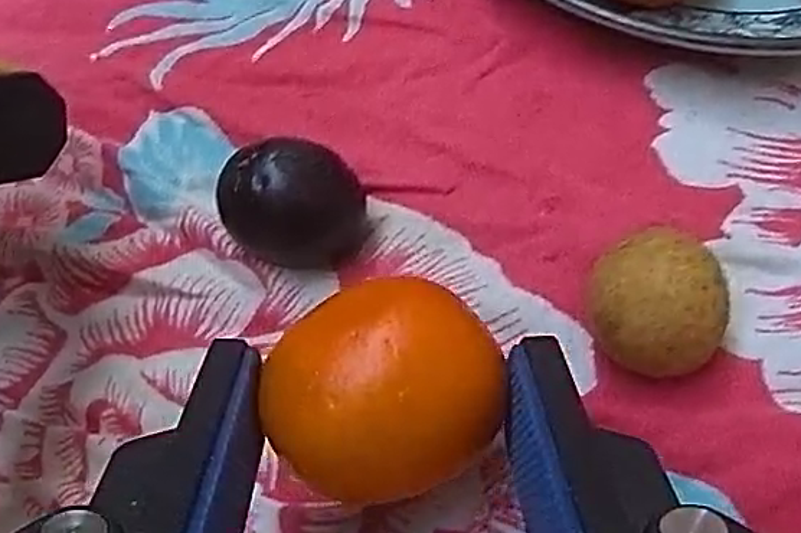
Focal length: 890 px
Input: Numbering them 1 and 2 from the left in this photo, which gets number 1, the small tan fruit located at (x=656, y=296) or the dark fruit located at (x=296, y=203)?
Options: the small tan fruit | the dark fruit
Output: the dark fruit
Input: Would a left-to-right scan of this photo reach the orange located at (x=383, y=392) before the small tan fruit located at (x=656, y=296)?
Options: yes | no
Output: yes
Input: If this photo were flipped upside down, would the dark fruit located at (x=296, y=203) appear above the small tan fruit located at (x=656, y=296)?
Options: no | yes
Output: no
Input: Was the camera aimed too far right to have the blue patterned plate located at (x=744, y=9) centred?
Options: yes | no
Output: no
